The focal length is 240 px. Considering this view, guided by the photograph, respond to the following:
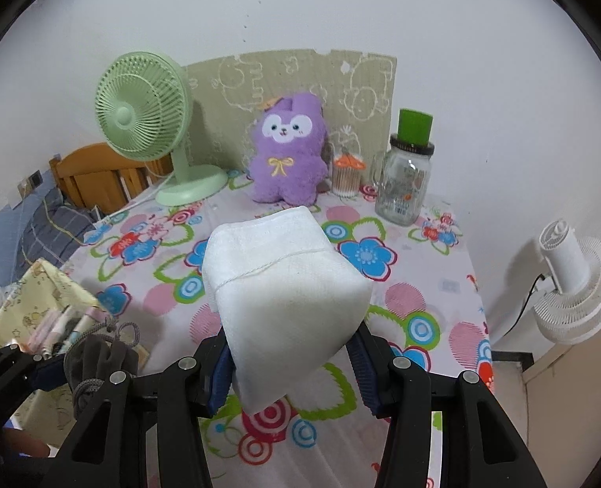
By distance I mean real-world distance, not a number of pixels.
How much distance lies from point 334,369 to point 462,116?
0.493m

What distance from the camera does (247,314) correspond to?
8.9cm

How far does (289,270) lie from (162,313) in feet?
0.763

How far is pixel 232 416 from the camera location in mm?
169

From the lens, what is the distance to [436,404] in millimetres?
60

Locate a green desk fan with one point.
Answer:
[146, 115]

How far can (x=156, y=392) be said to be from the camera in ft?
0.195

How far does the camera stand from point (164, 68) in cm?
25.2

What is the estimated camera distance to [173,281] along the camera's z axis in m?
0.290

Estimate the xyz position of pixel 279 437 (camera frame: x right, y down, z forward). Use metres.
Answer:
(-0.016, 0.162, 0.155)

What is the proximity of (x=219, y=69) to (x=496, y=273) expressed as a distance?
2.917ft

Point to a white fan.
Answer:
[571,284]

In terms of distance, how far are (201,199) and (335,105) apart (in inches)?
12.94

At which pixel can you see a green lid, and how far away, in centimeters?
(414, 127), 29.4 centimeters

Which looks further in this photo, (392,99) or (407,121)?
(392,99)

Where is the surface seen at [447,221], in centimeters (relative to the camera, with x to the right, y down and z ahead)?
(28.1, -4.5, 40.1)

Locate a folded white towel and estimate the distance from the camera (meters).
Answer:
(284, 284), 0.095 meters

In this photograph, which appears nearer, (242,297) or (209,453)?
(242,297)

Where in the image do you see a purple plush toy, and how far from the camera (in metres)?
(288, 154), 0.391 metres

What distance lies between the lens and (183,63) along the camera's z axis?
0.412m

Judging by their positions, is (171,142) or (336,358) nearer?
(336,358)

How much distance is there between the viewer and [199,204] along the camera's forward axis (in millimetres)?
444
